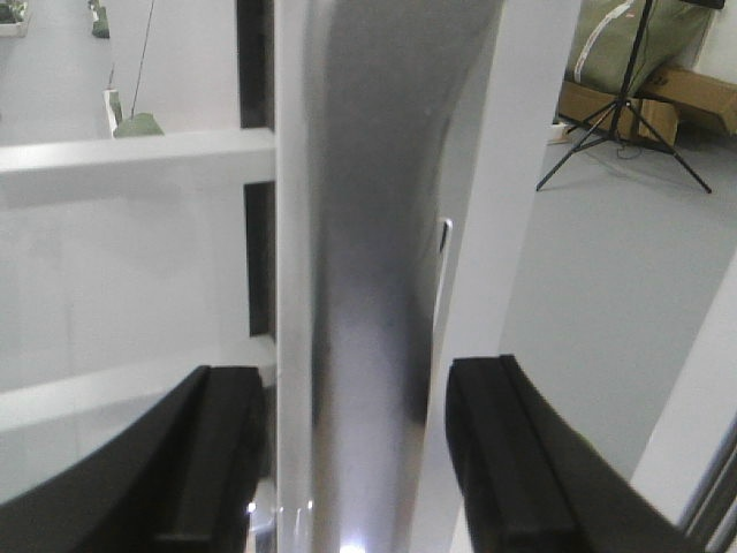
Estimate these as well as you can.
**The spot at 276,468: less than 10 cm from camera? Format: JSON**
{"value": false}

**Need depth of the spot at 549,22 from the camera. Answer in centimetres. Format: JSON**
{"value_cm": 13.3}

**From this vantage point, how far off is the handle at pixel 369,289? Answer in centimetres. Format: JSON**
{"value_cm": 12.4}

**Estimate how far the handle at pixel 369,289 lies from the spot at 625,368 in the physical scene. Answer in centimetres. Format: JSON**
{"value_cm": 163.1}

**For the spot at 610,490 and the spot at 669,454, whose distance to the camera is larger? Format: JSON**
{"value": "spot at 669,454"}

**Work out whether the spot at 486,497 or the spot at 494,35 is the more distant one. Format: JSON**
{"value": "spot at 494,35"}

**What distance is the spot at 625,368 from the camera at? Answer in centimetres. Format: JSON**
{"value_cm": 155.0}

